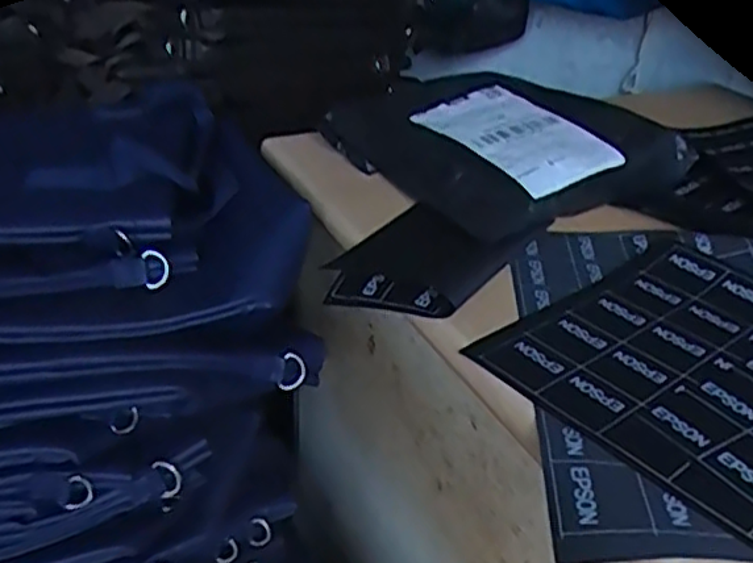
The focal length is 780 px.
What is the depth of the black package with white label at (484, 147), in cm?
65.1
